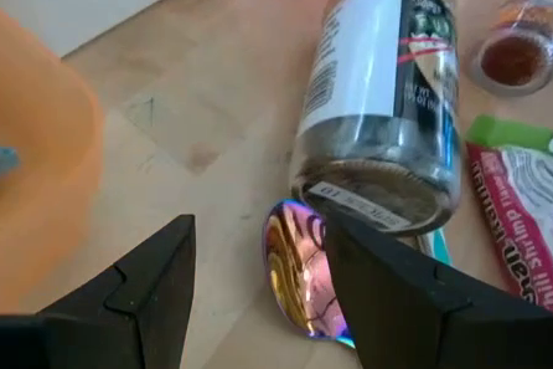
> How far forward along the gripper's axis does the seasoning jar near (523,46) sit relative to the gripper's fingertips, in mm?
117
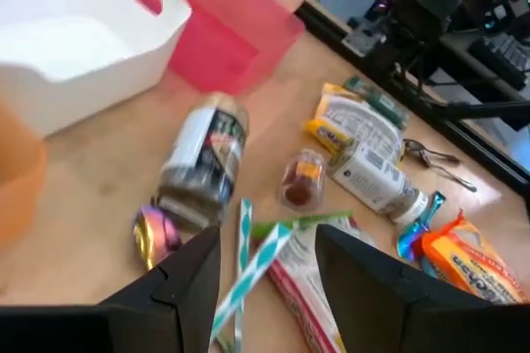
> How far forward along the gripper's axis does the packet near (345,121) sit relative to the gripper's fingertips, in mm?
288
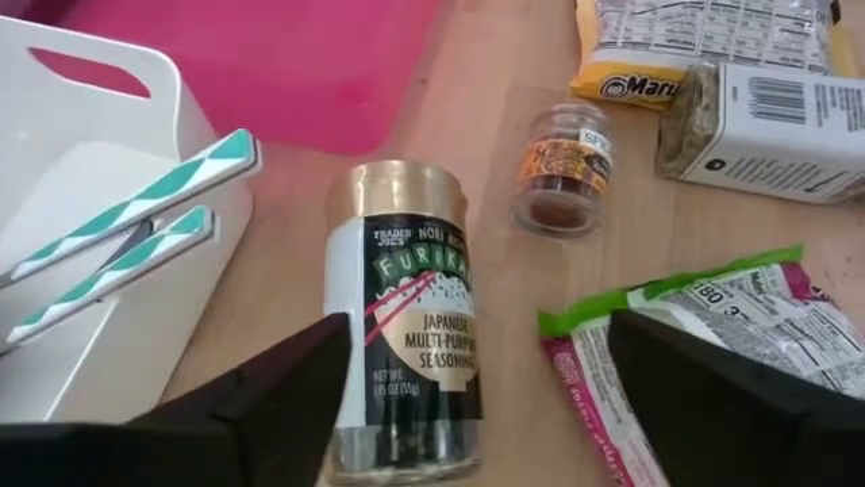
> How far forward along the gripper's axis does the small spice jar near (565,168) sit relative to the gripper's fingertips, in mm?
86
